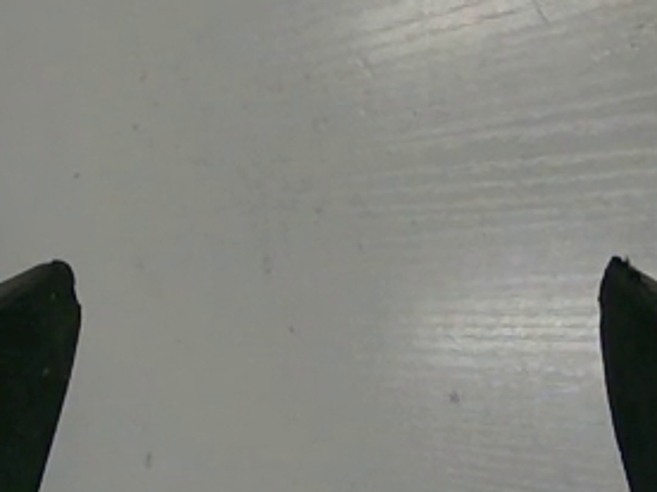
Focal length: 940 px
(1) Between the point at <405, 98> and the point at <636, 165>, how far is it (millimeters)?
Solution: 67 millimeters
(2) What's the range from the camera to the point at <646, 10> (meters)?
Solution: 0.21 meters
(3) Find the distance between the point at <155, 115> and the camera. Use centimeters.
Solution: 32 centimeters
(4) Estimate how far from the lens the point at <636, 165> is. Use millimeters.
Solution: 217 millimeters
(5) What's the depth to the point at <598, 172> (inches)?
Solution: 9 inches
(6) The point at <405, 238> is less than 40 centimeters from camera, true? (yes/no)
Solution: Yes
